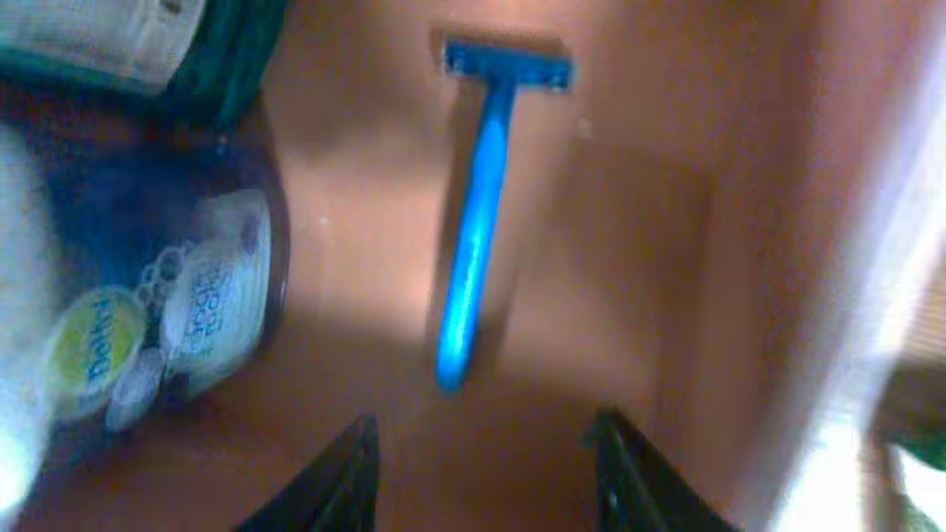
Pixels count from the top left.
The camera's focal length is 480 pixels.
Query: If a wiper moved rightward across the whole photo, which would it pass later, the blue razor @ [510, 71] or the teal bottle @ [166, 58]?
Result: The blue razor.
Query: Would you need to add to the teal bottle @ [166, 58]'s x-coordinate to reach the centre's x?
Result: Yes.
